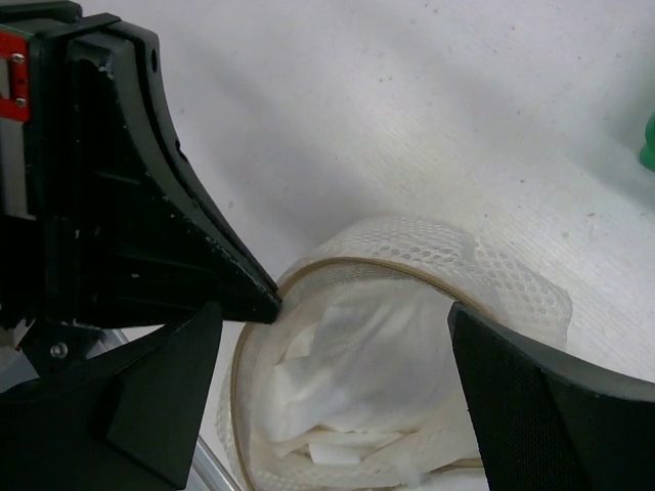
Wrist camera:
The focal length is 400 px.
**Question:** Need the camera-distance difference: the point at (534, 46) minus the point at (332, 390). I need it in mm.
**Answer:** Approximately 68 mm

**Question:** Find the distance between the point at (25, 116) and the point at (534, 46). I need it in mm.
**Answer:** Approximately 275 mm

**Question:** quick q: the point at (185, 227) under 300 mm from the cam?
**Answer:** Yes

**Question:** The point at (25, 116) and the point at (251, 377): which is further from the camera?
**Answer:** The point at (251, 377)

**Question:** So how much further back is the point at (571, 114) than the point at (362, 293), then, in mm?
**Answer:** Approximately 75 mm

